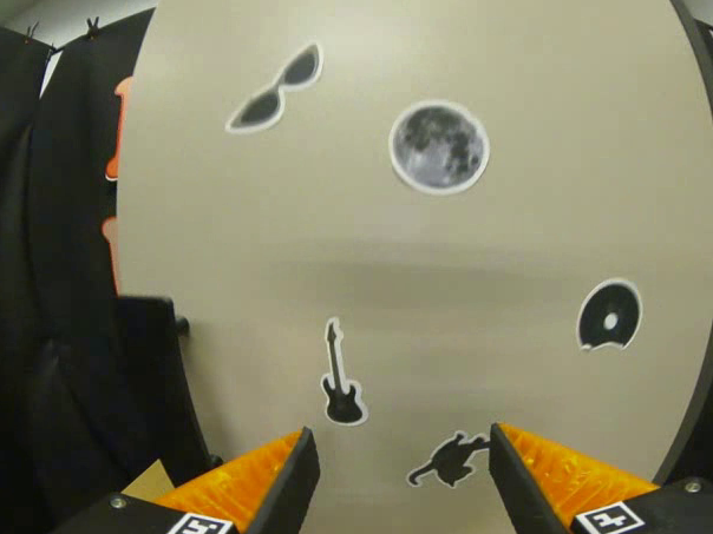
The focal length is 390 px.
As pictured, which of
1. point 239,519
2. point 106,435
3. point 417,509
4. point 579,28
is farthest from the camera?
point 106,435

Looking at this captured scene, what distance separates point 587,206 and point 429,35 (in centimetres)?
14.6

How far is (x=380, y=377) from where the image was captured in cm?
21.2

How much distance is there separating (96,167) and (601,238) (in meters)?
1.05

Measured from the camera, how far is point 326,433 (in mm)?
224

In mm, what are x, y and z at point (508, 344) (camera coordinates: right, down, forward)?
(85, 51, 199)

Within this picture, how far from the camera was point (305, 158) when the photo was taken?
0.659 feet

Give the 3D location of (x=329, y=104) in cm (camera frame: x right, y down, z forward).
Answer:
(-1.7, -10.4, 19.5)

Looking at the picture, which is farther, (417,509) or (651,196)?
(417,509)

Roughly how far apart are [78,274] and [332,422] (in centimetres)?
95.6

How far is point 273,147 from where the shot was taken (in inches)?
7.95

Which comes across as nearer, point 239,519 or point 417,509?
point 239,519

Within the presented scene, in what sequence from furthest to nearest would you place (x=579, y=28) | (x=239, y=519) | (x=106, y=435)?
(x=106, y=435)
(x=579, y=28)
(x=239, y=519)

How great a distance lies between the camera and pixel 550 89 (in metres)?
0.17

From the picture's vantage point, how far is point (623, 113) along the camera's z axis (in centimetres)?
16.7

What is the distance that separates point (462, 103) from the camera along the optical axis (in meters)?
0.18

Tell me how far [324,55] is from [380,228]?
0.12 meters

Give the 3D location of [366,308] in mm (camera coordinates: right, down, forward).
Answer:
(5, 26, 207)

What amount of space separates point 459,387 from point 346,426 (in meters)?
0.08

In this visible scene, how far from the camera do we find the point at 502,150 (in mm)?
183

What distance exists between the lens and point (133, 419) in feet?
3.00

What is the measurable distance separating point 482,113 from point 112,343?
108.4 centimetres

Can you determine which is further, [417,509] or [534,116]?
[417,509]
